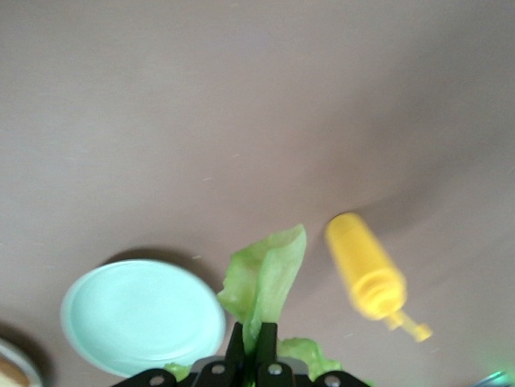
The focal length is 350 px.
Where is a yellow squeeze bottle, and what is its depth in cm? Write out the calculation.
Position in the image: (374, 281)
Endpoints: (349, 294), (397, 269)
Size in the image = √((397 - 349)² + (294 - 269)²) = 54 px
Actual size ≈ 5.0 cm
Distance from the camera = focal length · actual size / size in the image = 350 · 5.0 / 54 = 32.4 cm
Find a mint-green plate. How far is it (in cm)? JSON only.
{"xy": [137, 315], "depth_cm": 46.9}
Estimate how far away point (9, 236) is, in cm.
41.2
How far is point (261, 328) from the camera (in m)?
0.152
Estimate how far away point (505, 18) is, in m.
0.353
